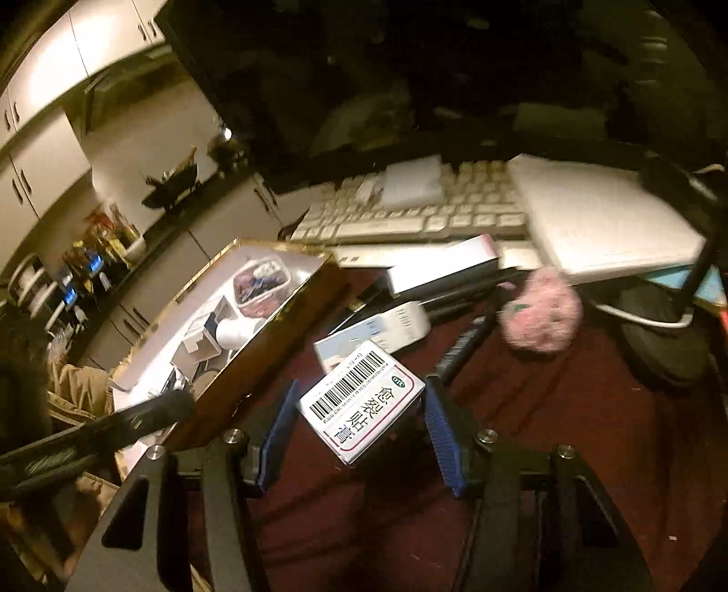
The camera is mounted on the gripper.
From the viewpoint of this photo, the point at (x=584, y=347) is 147 millimetres away.
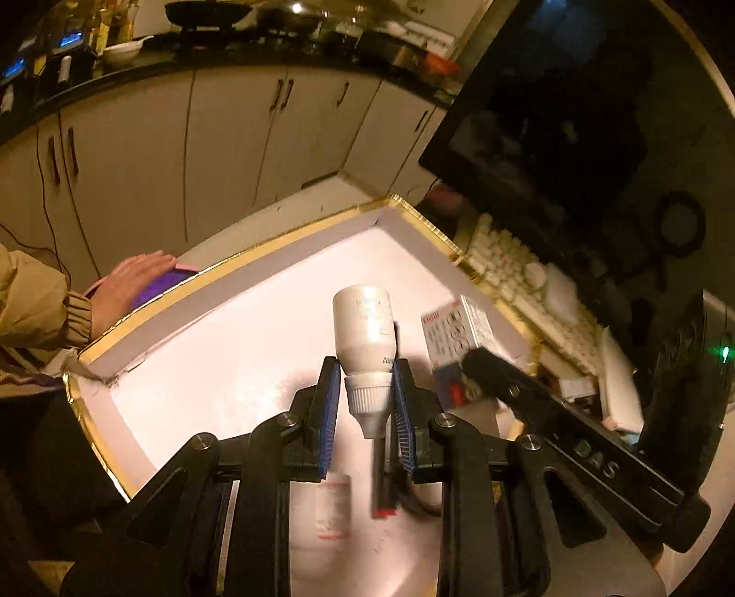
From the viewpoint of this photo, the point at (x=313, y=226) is 208 millimetres away.
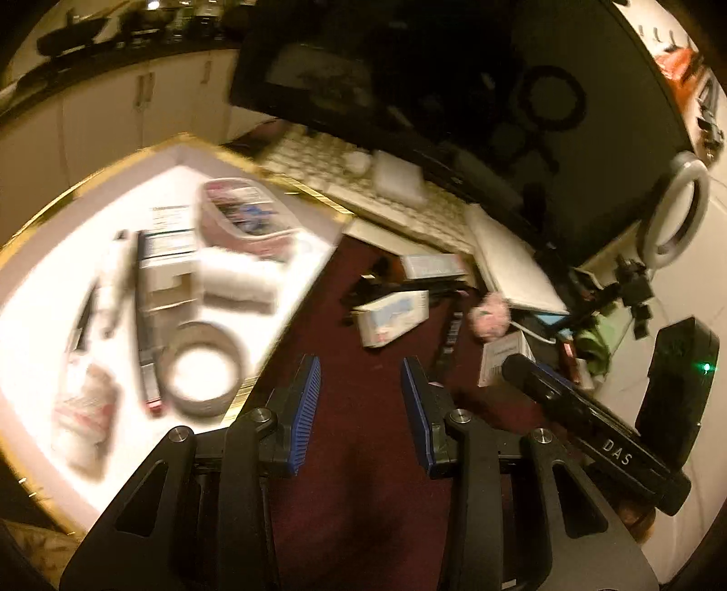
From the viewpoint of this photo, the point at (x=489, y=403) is 243 millimetres away.
